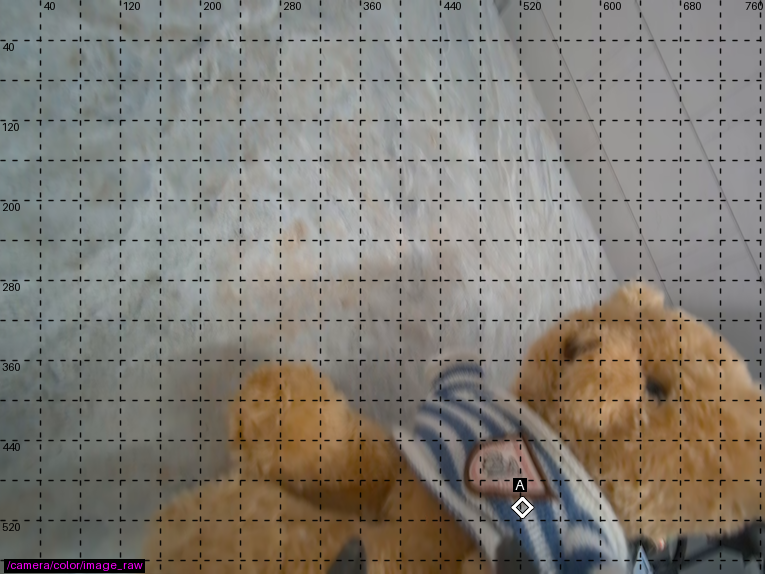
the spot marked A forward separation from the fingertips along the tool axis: 2 inches.
